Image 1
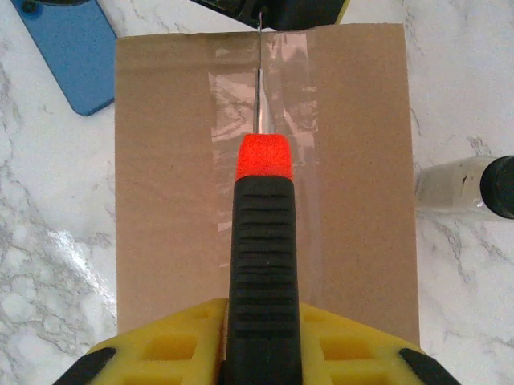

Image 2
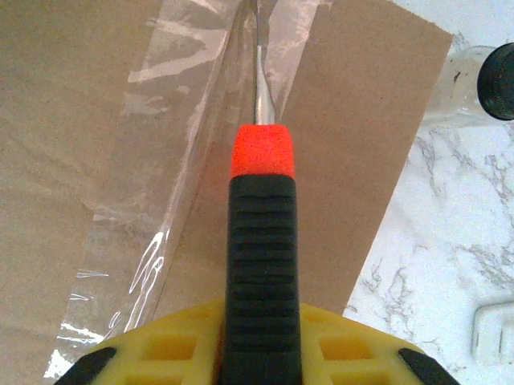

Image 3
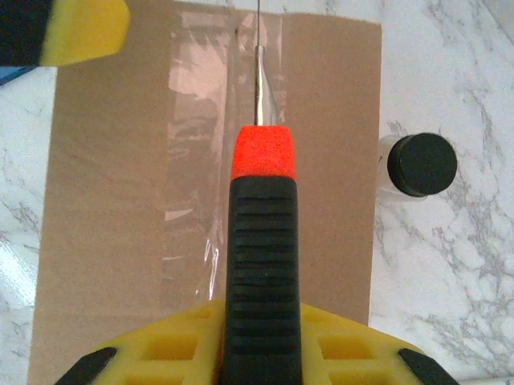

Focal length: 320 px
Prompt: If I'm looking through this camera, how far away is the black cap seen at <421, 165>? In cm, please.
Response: 20.5 cm

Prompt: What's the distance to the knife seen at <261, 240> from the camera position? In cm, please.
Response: 6.6 cm

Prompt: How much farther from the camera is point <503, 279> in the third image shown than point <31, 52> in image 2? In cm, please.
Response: 24.7 cm

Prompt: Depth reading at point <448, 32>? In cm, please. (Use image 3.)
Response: 32.9 cm

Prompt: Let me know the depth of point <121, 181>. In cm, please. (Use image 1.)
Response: 14.2 cm

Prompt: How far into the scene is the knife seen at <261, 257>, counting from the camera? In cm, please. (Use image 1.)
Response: 6.3 cm

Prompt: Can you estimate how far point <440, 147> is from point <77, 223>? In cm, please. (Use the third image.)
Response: 21.3 cm

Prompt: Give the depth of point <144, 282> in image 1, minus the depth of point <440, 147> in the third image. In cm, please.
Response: -6.8 cm

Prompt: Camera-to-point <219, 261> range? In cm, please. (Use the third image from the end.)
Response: 13.8 cm

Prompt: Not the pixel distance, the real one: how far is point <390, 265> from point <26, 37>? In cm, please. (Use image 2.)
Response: 30.8 cm

